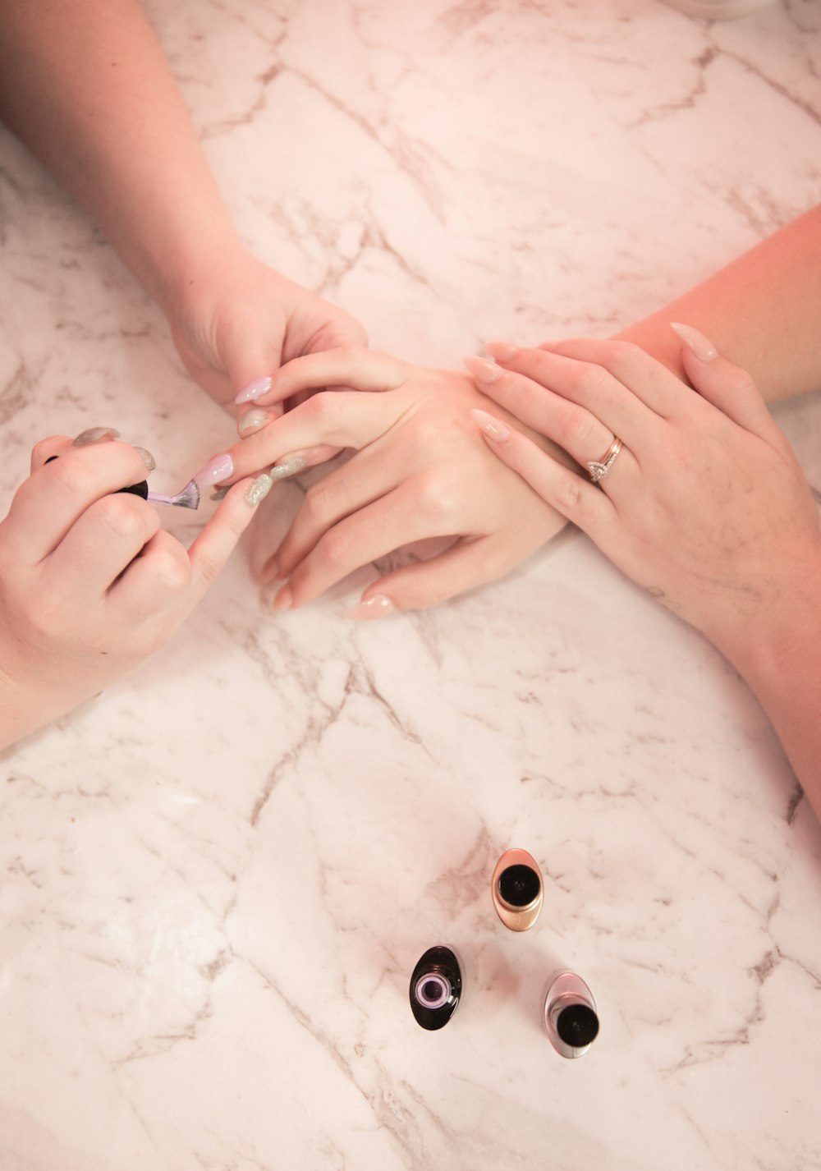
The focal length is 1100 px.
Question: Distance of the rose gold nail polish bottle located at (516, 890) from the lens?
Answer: ~45.5 centimetres

